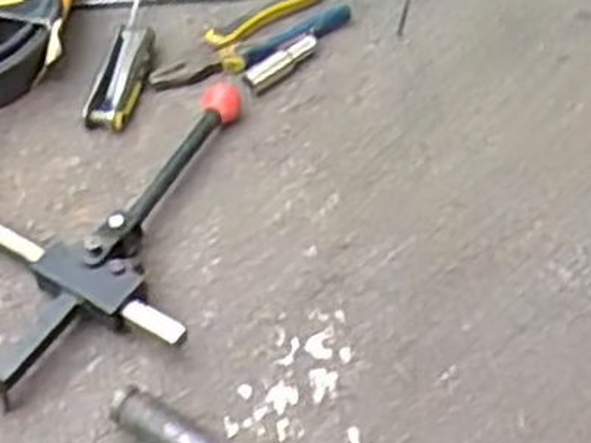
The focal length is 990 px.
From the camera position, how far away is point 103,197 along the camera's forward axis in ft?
2.538

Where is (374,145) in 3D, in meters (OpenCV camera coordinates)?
(0.065, -0.062, 0.812)

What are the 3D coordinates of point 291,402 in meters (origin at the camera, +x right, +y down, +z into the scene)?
(-0.003, 0.123, 0.676)

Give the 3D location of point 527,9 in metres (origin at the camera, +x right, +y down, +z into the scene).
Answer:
(0.211, -0.194, 0.907)

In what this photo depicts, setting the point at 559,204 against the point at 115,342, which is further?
the point at 559,204

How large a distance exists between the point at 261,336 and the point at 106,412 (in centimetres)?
12.1

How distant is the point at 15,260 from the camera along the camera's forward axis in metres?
0.729

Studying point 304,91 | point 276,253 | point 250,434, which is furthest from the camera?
point 304,91

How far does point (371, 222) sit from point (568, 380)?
0.184 metres

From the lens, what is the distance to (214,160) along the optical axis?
2.656 ft

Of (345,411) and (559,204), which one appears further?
(559,204)

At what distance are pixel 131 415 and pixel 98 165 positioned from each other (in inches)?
9.35

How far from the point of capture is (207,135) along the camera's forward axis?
0.811 metres

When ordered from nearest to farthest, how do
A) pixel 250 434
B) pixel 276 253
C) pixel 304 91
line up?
pixel 250 434, pixel 276 253, pixel 304 91

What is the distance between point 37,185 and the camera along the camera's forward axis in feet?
2.592

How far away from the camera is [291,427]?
664mm

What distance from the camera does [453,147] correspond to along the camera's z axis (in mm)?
810

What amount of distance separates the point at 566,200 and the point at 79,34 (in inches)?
17.39

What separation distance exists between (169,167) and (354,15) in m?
0.238

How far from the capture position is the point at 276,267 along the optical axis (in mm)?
743

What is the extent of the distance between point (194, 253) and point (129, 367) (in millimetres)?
106

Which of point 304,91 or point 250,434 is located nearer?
point 250,434

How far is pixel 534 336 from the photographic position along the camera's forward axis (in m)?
0.709
